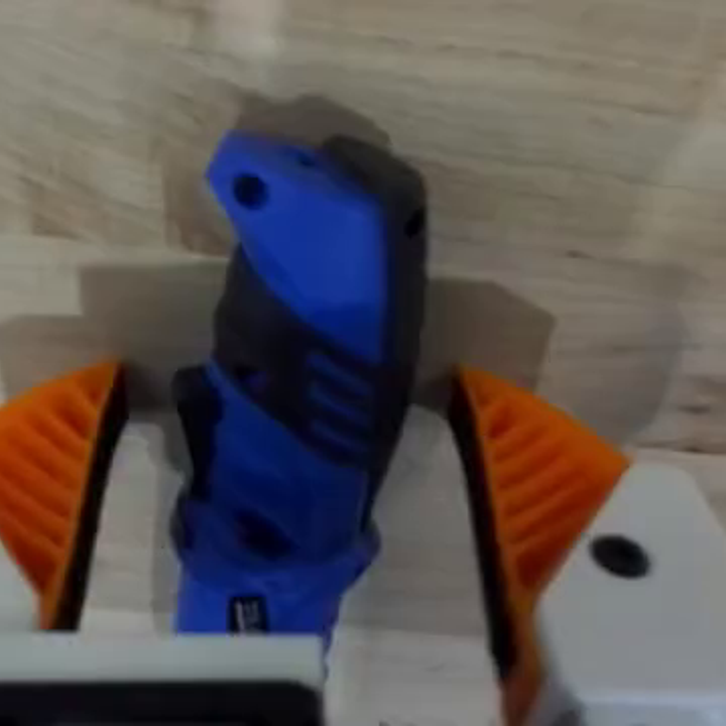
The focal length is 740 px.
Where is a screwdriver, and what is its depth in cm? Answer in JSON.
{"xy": [299, 345], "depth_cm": 15.2}
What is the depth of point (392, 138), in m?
0.166
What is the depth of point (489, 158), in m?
0.168
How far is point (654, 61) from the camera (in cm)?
15.7
